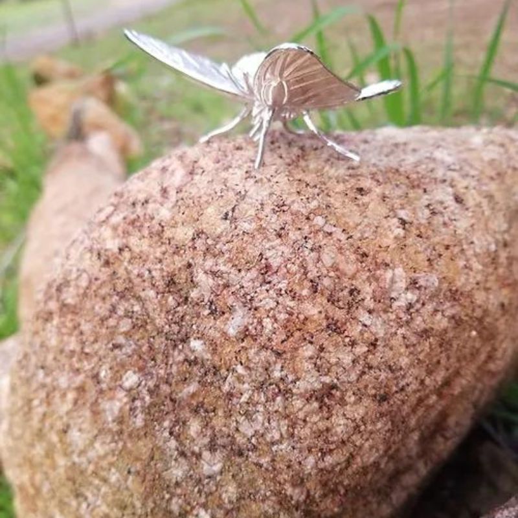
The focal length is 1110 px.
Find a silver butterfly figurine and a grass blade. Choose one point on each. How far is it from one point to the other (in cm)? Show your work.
Silver butterfly figurine: pixel (268, 86), depth ≈ 26.8 cm
Grass blade: pixel (386, 74), depth ≈ 36.9 cm
Offset across the image ≈ 4.5 cm
Depth offset = 36.9 - 26.8 = 10.1 cm
Distance = √(offset across the image² + depth offset²) = √(4.5² + 10.1²) = 11.1 cm
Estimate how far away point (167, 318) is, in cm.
26.8
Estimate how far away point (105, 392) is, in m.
0.271
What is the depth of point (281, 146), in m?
0.285
